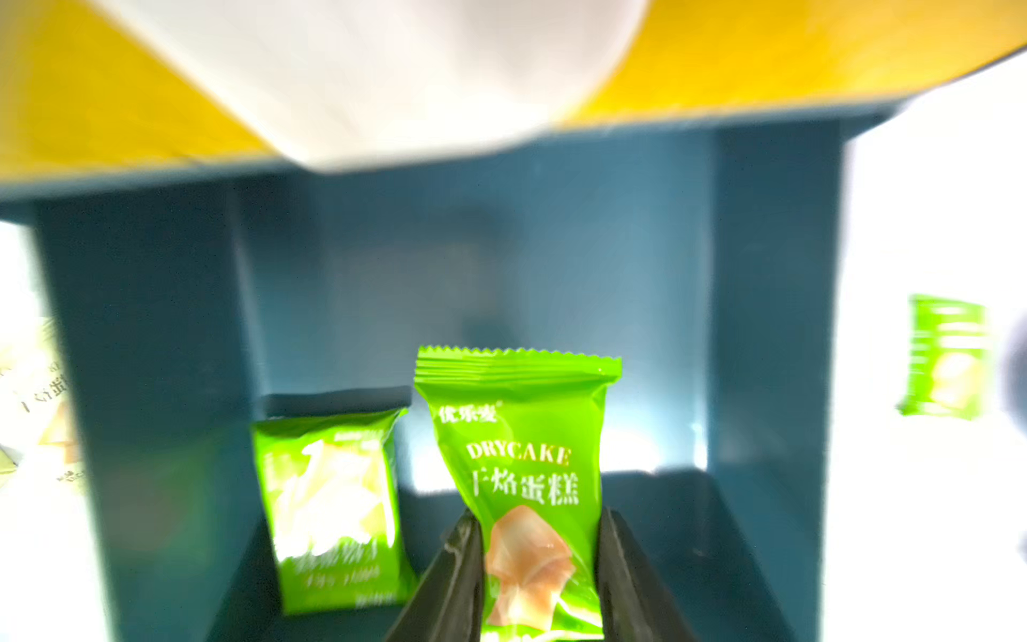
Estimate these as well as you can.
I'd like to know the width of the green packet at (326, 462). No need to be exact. 5 centimetres
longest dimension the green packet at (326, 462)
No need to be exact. 7 centimetres
